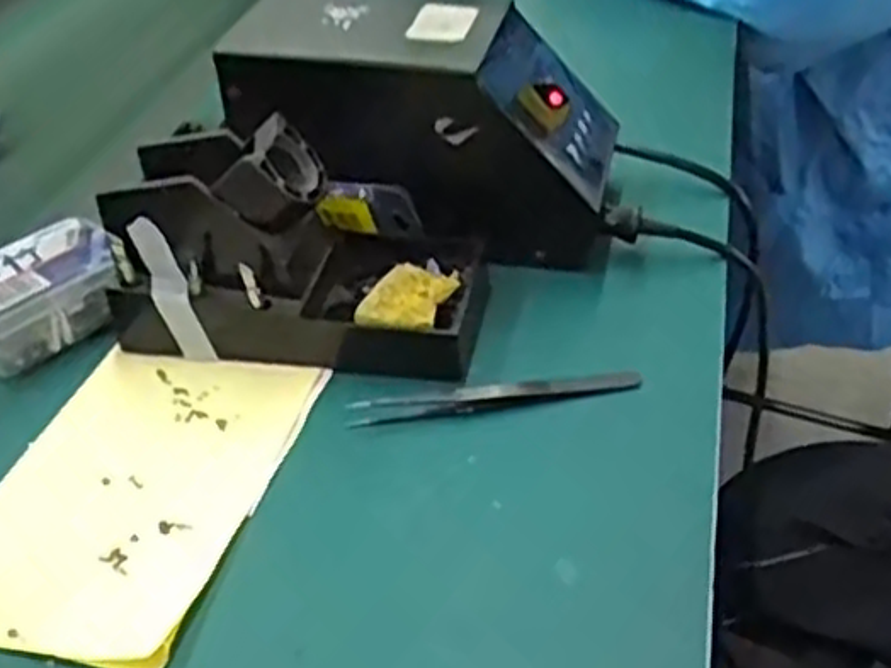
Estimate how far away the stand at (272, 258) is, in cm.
47.3
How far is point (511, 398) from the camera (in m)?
0.451
